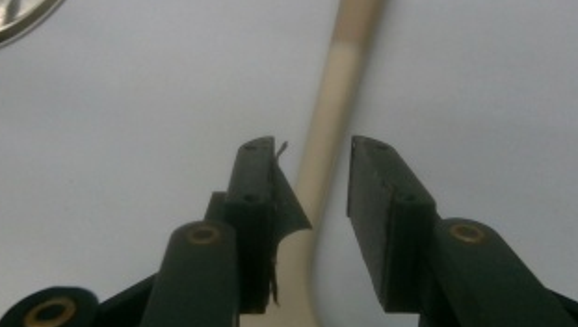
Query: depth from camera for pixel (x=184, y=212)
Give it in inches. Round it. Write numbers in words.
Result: Seven inches.
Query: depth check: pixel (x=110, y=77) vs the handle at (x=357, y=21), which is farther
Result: Pixel (x=110, y=77).
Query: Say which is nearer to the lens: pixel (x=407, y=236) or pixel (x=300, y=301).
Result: Pixel (x=407, y=236).
